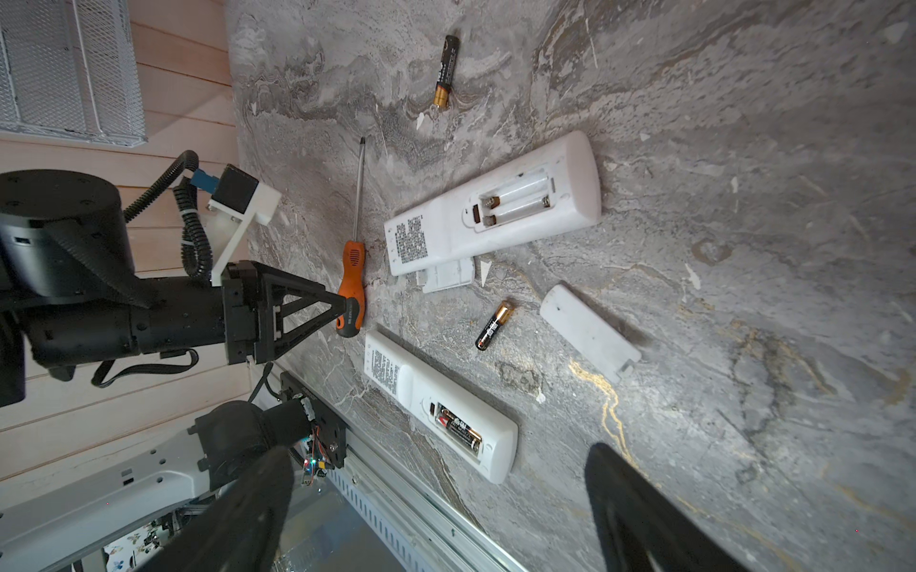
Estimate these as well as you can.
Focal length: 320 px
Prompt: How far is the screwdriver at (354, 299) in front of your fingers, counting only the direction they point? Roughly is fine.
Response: About 24 cm.

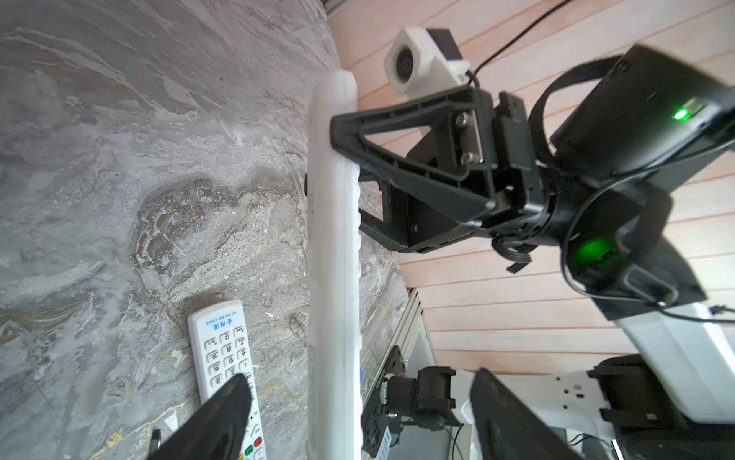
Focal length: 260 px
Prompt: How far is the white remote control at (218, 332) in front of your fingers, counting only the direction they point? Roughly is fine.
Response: About 12 cm.

